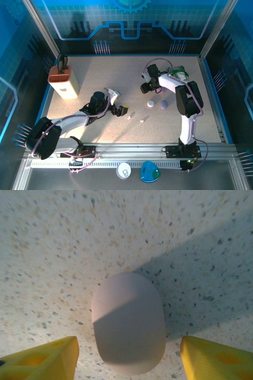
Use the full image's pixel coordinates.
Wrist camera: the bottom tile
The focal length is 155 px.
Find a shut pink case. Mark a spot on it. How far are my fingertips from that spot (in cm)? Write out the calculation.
Where the fingertips would meet: pixel (129, 344), depth ≈ 9.3 cm
Shut pink case: pixel (128, 322), depth ≈ 8.5 cm
Forward = object depth − fingertip depth = 8.5 − 9.3 = -0.8 cm
Right of the fingertips ≈ -0.1 cm
Down from the fingertips ≈ -1.5 cm
Total distance = √(forward² + right² + down²) = √((-0.8)² + (-0.1)² + (-1.5)²) = 1.7 cm
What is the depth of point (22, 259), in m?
0.113
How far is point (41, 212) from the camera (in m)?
0.109
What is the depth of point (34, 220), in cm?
11.0
